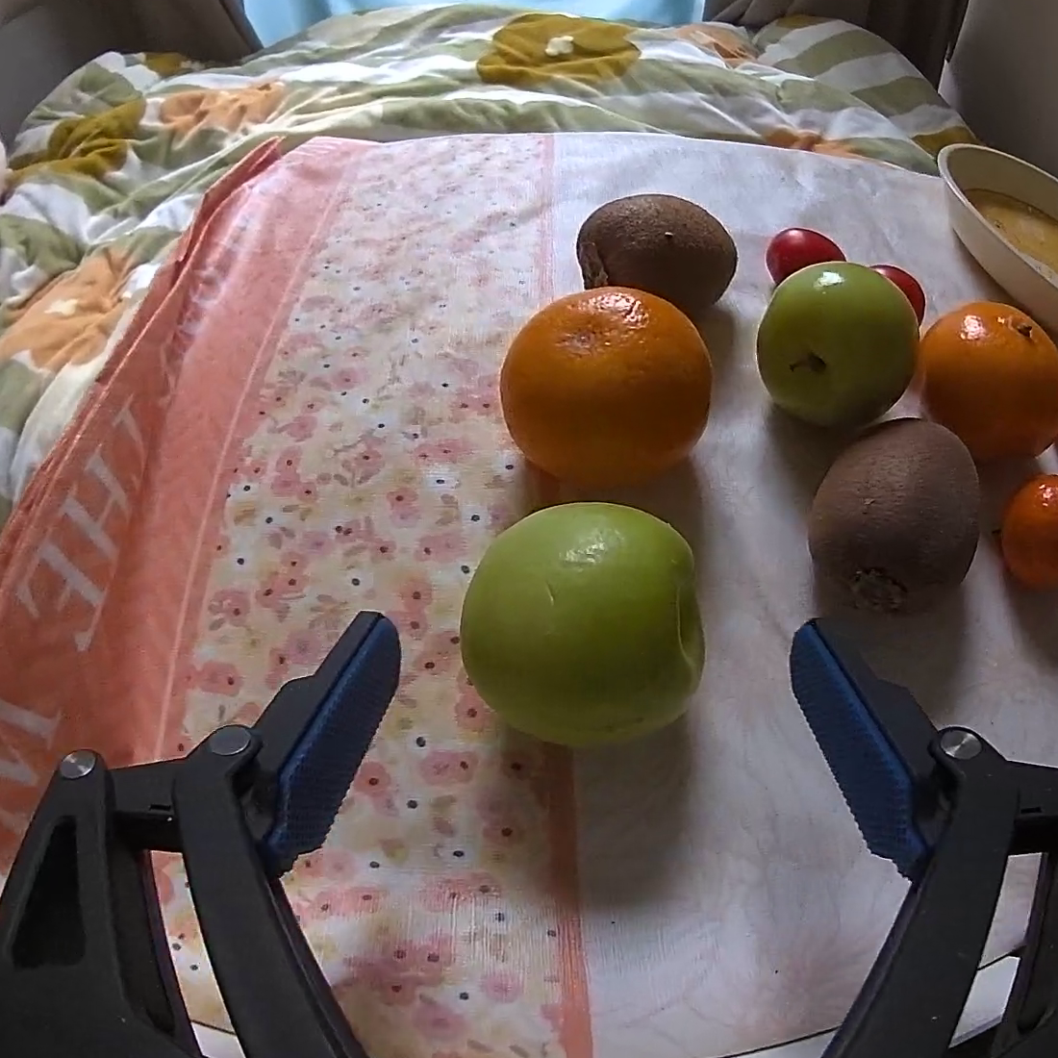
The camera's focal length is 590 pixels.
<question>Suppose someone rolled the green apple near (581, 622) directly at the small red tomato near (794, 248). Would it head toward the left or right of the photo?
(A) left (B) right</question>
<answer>B</answer>
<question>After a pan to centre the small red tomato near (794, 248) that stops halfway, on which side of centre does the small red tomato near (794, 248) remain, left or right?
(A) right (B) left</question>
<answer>A</answer>
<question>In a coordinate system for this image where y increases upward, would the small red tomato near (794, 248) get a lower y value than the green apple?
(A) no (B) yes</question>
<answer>A</answer>
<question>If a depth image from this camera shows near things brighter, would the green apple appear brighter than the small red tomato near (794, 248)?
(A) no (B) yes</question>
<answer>B</answer>
